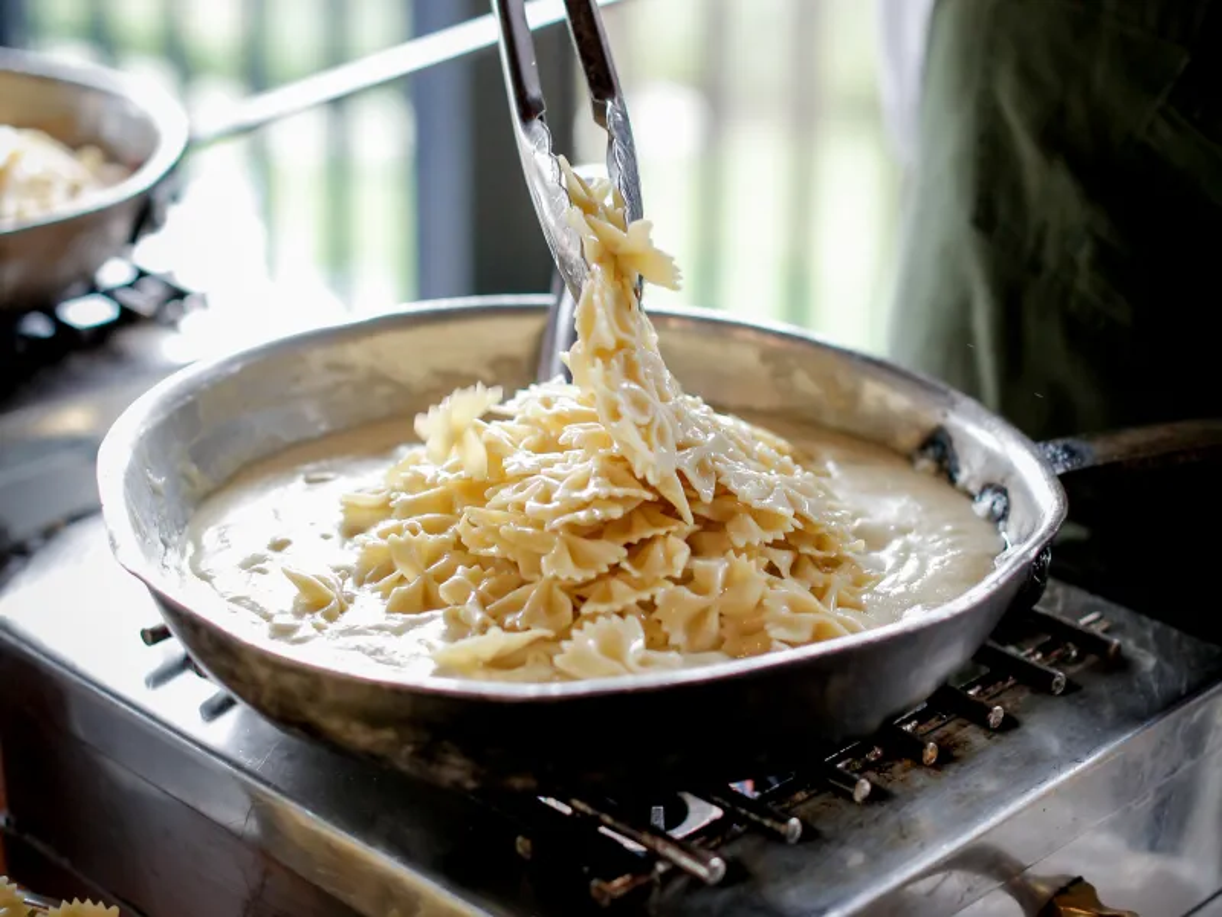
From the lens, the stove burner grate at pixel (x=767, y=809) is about 78 centimeters away.
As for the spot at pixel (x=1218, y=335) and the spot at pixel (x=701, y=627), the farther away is the spot at pixel (x=1218, y=335).
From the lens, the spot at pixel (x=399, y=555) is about 83 centimeters away.
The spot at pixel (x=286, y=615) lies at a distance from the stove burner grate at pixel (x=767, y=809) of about 18 centimeters.
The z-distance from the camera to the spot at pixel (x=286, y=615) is 82 centimeters.
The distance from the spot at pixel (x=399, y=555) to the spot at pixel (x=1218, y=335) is 43 centimeters.
